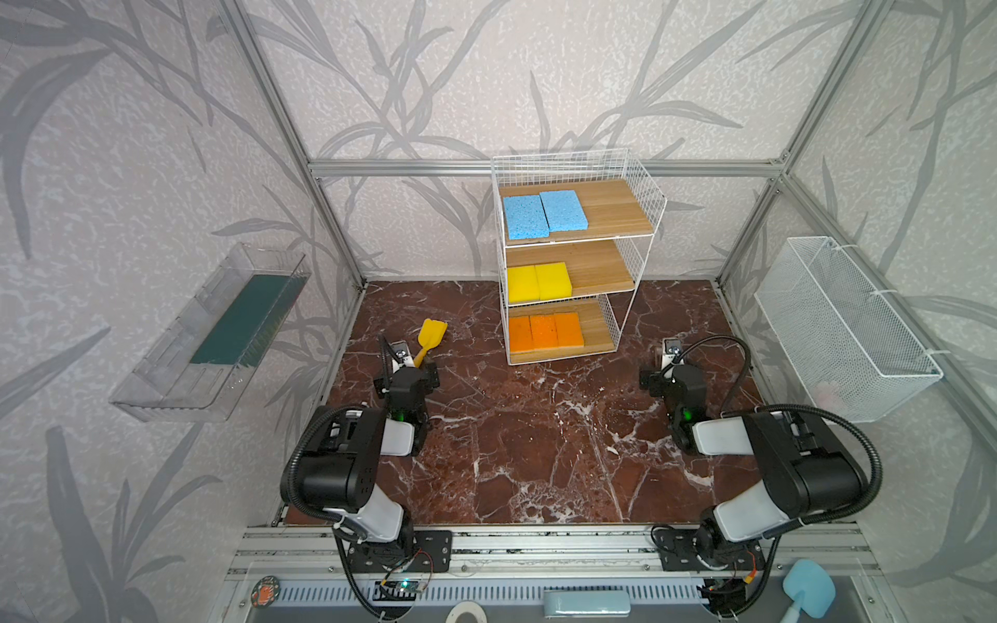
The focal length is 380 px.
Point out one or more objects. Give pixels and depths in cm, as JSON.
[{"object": "beige orange scrub sponge", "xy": [526, 332], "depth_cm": 106.8}, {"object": "yellow toy shovel", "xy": [432, 334], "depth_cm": 109.2}, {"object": "white wire wooden shelf", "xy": [576, 229], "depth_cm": 74.2}]
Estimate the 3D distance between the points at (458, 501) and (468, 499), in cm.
2.1
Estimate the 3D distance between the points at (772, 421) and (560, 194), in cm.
55.5
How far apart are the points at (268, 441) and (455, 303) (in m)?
0.58
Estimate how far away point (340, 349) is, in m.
1.12
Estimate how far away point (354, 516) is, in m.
0.52
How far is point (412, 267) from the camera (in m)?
1.25
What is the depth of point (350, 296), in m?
1.25
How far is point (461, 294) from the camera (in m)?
1.20
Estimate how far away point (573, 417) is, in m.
0.94
